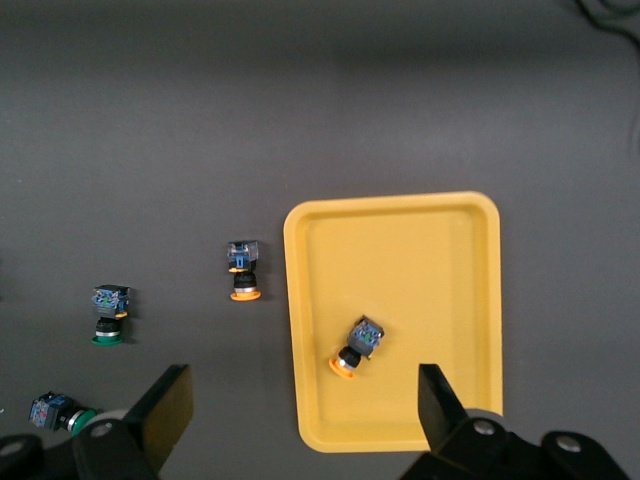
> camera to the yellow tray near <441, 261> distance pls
about 506 millimeters
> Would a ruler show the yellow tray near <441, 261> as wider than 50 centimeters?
no
